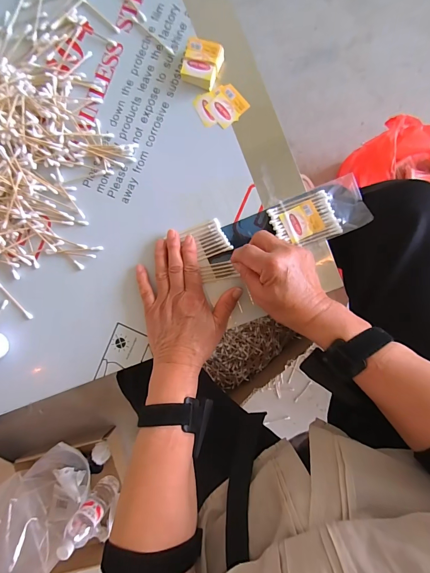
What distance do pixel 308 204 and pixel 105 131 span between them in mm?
279

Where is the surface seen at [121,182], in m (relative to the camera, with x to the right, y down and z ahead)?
(-0.123, -0.138, 0.398)

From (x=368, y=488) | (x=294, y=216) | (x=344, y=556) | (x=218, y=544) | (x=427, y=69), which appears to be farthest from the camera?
(x=427, y=69)

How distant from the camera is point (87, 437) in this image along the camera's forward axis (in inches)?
36.99

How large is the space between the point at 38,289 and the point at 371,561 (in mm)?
431

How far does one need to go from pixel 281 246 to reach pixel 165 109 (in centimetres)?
24.2

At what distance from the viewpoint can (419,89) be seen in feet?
2.607

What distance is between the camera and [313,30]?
2.686ft

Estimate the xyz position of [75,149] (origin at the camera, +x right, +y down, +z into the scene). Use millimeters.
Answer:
(-181, -179, 394)

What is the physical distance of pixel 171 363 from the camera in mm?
347

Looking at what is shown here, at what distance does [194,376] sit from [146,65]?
39.7cm

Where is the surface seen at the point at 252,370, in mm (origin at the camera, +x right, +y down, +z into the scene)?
(96, 216, 778)

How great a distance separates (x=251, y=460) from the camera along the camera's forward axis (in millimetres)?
346

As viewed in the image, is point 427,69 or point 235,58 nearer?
point 235,58

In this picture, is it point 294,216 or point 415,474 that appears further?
point 294,216

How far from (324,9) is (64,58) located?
0.786m

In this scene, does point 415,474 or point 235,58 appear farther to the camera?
point 235,58

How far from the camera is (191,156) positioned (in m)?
0.392

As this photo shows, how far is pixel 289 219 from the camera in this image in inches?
14.71

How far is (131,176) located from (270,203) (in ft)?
0.607

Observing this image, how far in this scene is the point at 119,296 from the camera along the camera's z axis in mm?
400

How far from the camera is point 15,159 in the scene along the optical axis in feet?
1.252

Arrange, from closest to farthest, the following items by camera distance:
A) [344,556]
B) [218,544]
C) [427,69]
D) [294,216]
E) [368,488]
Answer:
[344,556] < [368,488] < [218,544] < [294,216] < [427,69]
